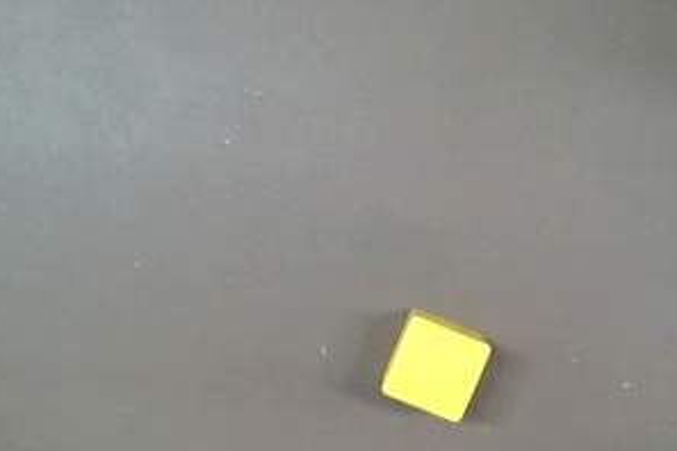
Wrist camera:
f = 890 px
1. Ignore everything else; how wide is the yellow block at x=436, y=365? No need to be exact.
Roughly 0.05m
